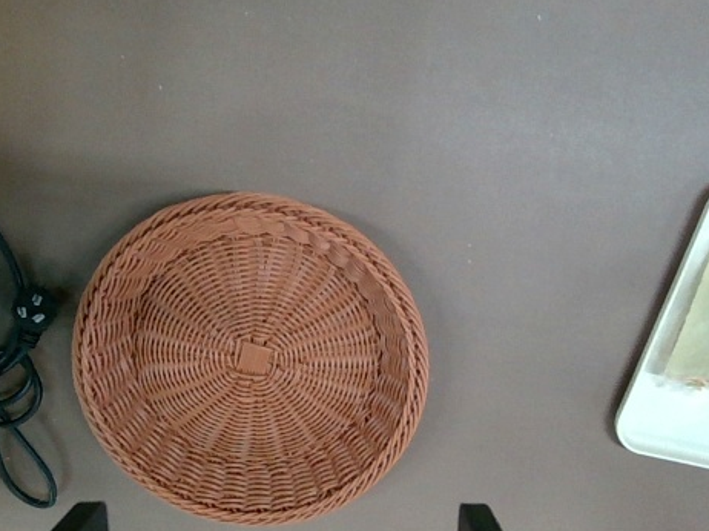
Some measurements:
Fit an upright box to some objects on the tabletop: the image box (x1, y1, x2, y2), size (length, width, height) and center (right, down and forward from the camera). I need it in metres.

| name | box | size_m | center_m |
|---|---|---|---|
| round wicker basket | [74, 193, 428, 525] | [0.283, 0.281, 0.058] | [-0.085, 0.083, 0.507] |

